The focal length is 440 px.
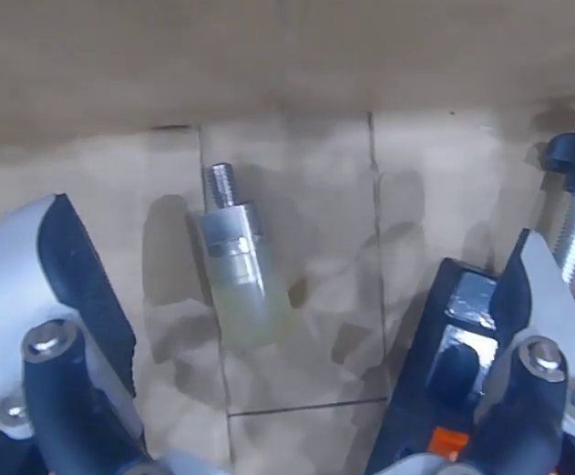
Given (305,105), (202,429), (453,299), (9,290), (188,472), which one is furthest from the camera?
(202,429)

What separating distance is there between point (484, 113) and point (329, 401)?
0.124 meters

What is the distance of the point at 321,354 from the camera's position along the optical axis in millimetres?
167

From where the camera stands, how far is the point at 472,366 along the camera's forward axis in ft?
0.482

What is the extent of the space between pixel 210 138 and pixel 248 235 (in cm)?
4.0

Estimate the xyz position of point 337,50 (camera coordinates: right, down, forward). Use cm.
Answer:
(0.9, -3.4, 7.7)

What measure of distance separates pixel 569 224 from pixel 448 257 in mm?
42

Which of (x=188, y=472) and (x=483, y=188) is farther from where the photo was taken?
(x=483, y=188)

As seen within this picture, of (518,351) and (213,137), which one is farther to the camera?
(213,137)

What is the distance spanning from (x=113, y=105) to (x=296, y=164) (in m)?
0.067

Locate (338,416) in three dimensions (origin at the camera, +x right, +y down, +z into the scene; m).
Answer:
(0.020, 0.069, 0.171)

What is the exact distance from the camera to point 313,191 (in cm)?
15.8

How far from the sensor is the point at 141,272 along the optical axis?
0.162 m

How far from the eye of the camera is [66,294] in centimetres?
9.5

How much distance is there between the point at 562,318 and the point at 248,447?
0.414ft

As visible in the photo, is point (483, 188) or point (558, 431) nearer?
point (558, 431)

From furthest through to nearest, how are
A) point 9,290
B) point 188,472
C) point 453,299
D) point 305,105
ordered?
point 453,299 → point 305,105 → point 9,290 → point 188,472

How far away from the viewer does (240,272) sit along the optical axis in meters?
0.145

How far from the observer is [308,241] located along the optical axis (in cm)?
16.1

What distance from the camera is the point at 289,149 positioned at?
0.513ft

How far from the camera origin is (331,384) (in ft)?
0.555

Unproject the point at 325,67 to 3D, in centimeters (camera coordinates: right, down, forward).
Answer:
(0.8, -3.5, 8.8)
